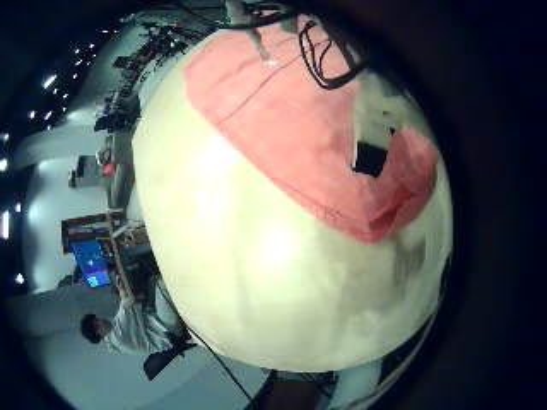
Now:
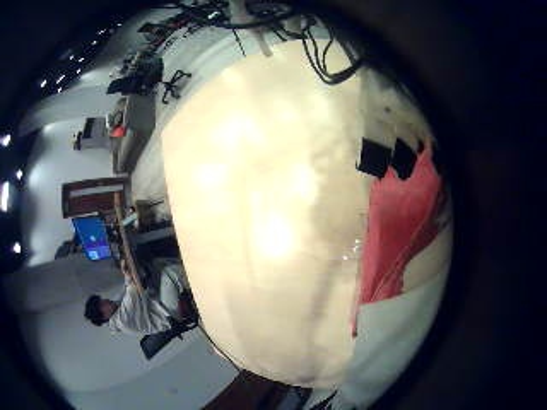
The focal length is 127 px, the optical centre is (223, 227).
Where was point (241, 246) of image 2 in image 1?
[166, 167]
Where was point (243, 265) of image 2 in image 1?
[169, 180]
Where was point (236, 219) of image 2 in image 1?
[162, 152]
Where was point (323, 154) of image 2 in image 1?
[191, 91]
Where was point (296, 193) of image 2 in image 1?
[183, 114]
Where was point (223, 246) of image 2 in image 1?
[159, 179]
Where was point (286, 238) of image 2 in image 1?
[183, 137]
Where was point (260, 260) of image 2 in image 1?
[175, 165]
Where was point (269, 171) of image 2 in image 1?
[172, 116]
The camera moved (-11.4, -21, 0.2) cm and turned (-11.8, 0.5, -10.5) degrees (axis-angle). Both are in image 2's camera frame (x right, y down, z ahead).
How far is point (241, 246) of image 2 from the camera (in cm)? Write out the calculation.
Match in image 1: (166, 167)
Lens distortion: too large to triangulate
Depth ≈ 19.1 cm
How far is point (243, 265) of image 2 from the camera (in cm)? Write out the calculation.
Match in image 1: (169, 180)
Lens distortion: small
Corrected for the turn = (169, 180) rotated by (11.8, -0.5, 10.5) degrees = (175, 136)
Disparity in y = 136 - 265 = -129 px
Pixels from centre = 136 - 227 = -91 px
Depth = (focal length * move down - pixels from centre * move ahead) / disparity = (127 * (-21) - (-91) * 0.2) / (-129) = (-2667 - (-18.2)) / (-129) = -2648.8 / (-129) = 20.5 cm
